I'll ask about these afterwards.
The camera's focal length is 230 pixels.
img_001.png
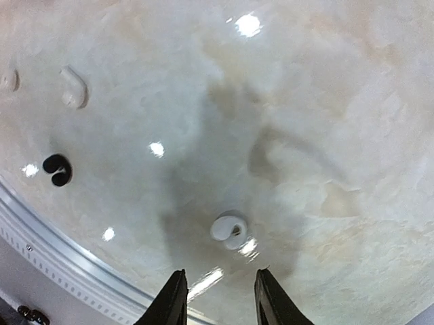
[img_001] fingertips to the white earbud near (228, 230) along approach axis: 68 mm
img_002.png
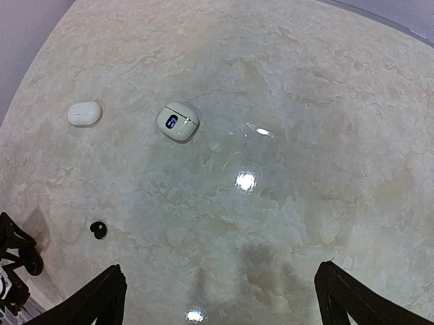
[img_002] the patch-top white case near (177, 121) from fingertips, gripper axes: Left by 51 mm / up by 12 mm / forward by 222 mm
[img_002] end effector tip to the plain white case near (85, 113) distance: 338 mm
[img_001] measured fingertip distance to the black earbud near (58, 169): 150 mm
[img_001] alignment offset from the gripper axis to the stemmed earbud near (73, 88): Left by 102 mm / up by 77 mm
